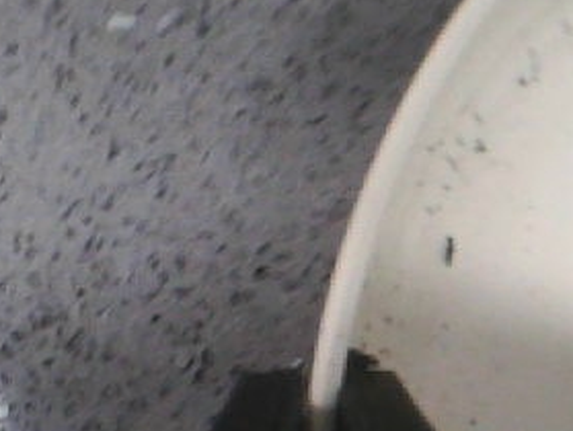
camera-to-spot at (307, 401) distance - 11.6cm.
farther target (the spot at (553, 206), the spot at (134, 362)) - The spot at (134, 362).
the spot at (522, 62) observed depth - 15.0cm.
